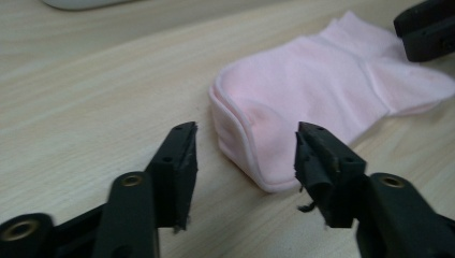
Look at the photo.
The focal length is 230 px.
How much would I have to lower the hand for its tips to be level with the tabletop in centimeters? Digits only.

2.0

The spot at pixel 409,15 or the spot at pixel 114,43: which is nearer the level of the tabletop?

spot at pixel 114,43

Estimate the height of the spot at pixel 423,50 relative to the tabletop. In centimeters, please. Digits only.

2.4

